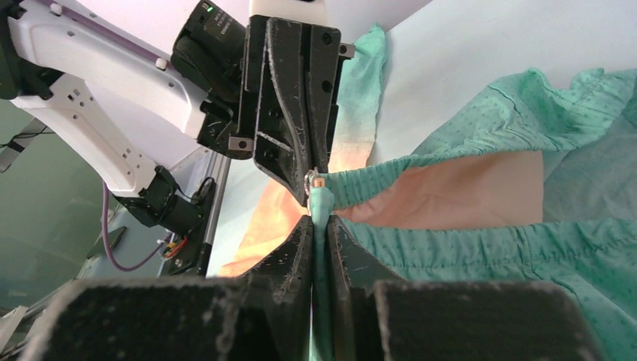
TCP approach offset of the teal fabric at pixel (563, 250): 24 mm
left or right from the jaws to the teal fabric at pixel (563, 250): right
